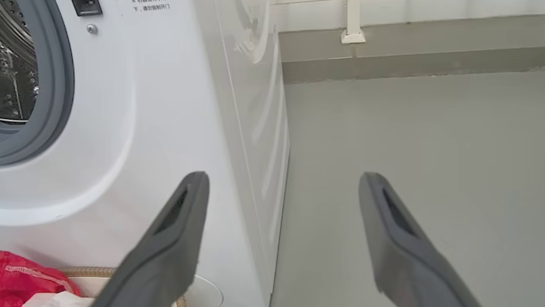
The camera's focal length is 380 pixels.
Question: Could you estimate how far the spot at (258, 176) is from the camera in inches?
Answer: about 20.7 in

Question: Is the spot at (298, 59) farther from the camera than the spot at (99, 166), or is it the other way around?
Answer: the spot at (298, 59)

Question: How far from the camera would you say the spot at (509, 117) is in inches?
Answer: about 38.2 in

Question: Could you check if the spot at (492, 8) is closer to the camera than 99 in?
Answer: yes

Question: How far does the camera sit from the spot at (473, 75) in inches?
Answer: about 45.8 in

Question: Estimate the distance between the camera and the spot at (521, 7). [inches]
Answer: about 51.2 in

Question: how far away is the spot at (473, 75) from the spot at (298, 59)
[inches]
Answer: about 21.5 in

